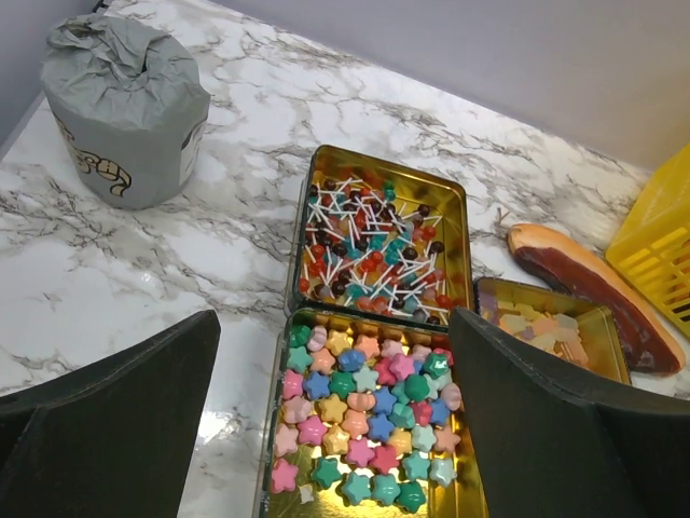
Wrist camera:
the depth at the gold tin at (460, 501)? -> about 34.7 cm
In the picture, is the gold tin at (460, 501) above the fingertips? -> no
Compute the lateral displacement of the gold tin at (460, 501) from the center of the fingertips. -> 10.0 cm to the right
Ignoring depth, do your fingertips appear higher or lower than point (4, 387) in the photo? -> higher
